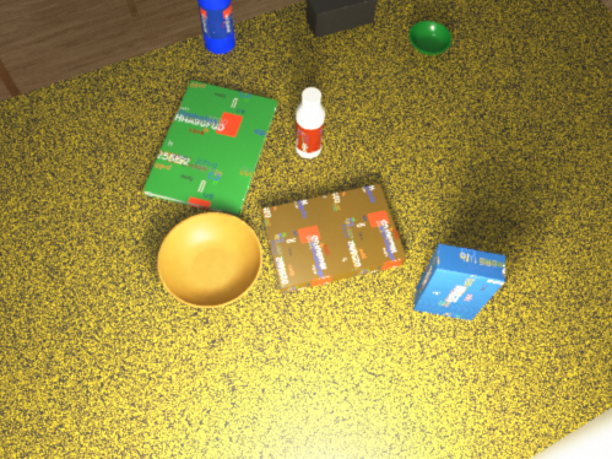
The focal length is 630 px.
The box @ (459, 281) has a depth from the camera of 87.4 centimetres.
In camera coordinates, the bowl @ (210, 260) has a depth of 102.9 centimetres.
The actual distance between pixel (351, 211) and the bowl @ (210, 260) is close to 24.3 centimetres.
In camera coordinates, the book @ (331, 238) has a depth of 102.6 centimetres.
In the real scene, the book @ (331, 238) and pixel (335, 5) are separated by 47.7 centimetres, point to point.
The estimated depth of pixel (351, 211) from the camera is 104.8 centimetres.
